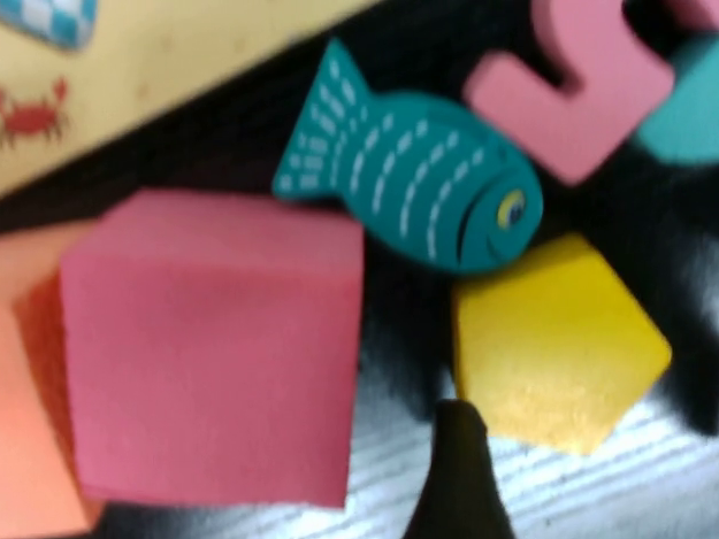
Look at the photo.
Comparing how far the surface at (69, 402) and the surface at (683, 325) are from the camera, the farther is the surface at (683, 325).
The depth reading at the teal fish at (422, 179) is 0.107 m.
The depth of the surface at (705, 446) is 0.132 m.
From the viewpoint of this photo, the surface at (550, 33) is 0.107 m away.
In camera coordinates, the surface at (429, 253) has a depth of 0.110 m.
